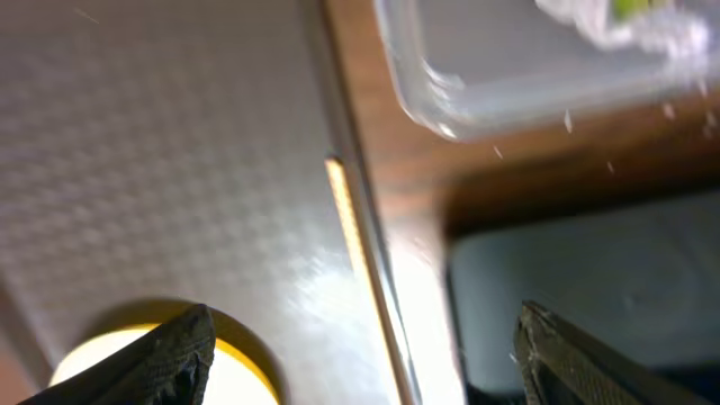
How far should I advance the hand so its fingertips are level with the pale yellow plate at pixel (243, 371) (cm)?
13.4 centimetres.

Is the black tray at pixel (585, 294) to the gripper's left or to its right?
Right.

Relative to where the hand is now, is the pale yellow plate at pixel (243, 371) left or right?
Left.

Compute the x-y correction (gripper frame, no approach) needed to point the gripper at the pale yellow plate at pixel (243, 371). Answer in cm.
9.1 centimetres left / 17.2 centimetres down.

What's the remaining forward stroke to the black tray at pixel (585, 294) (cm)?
13.8 centimetres.

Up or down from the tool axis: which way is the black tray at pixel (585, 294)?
Down.

